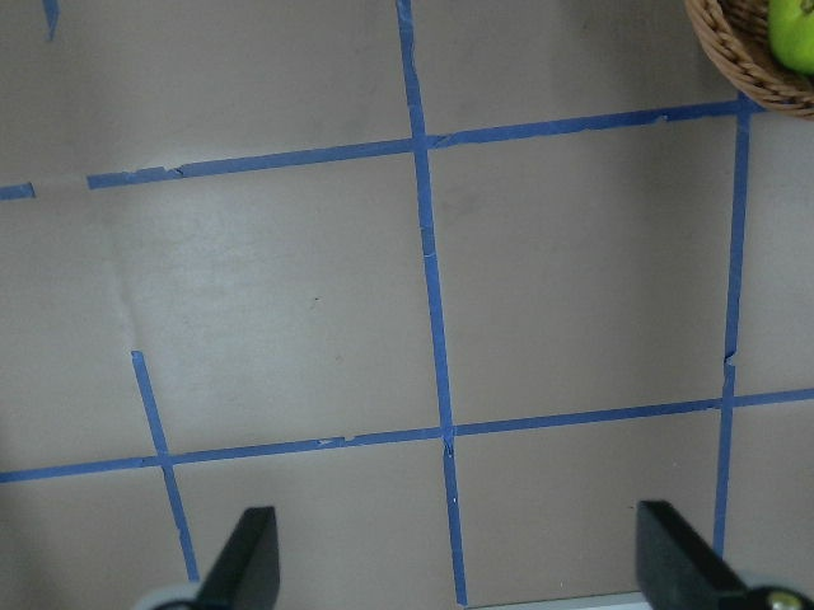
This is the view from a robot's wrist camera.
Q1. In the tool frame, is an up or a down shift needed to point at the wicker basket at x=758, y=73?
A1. It's up in the gripper's frame.

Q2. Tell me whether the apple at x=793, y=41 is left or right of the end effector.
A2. Right, as far as I can tell.

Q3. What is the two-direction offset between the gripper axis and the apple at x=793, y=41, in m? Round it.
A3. Go 0.22 meters right and 0.20 meters up.

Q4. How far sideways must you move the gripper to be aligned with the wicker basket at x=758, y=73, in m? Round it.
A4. 0.20 meters right.

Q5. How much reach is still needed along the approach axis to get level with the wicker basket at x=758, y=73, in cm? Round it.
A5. 21 centimeters from the fingertips.

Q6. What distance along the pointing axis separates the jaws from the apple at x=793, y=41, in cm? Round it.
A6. About 22 centimeters along the axis.

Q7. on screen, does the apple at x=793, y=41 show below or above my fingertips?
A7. The apple at x=793, y=41 appears above the fingertips in the photo.

